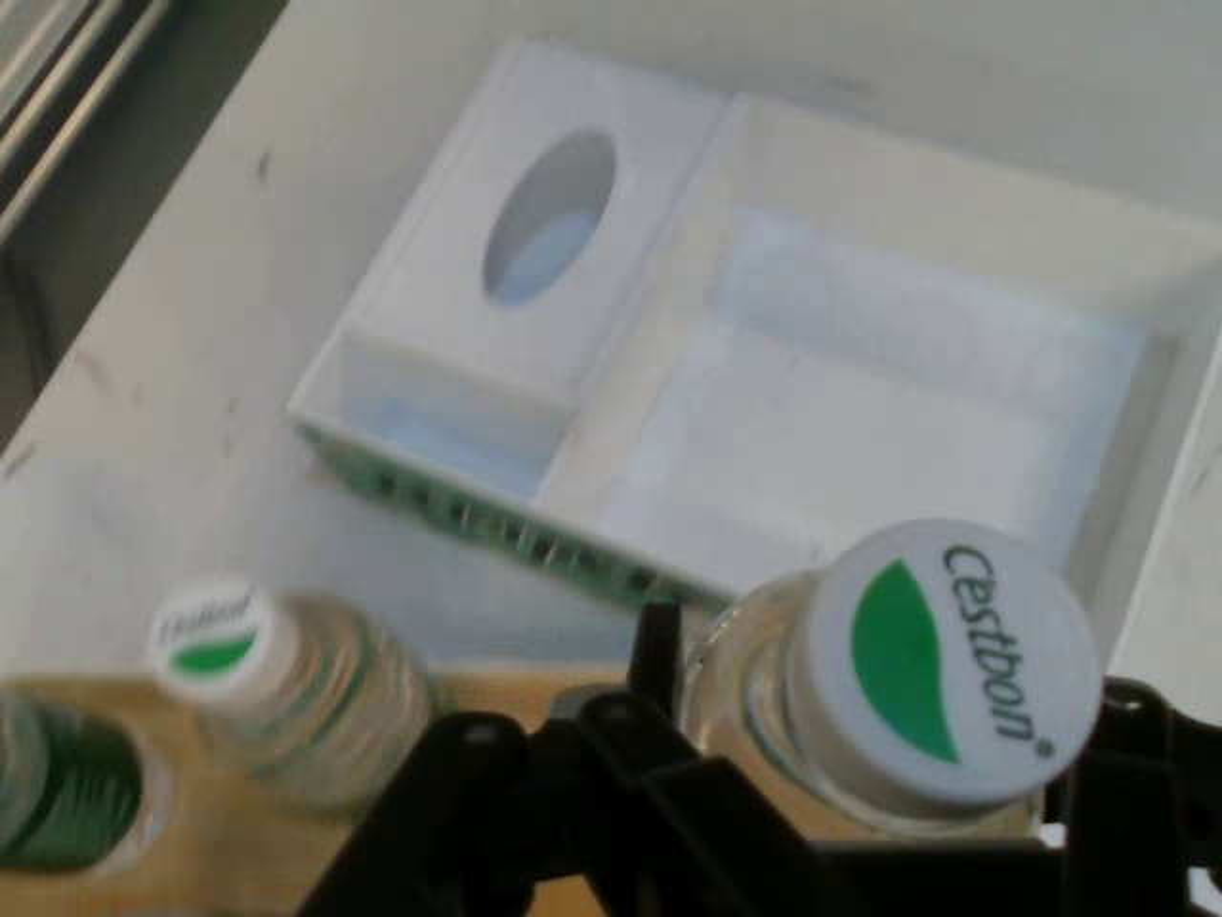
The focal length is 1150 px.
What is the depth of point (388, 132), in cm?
58.6
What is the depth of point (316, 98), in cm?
60.1
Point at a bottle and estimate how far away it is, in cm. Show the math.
Pixel: (312, 702)
Endpoints: (229, 763), (336, 600)
Span in pixels = sqrt((336 - 229)^2 + (763 - 600)^2) = 195 px
Actual span: about 5.2 cm
Depth = focal length * actual span / span in pixels = 1150 * 5.2 / 195 = 30.7 cm
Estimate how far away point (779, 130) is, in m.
0.473
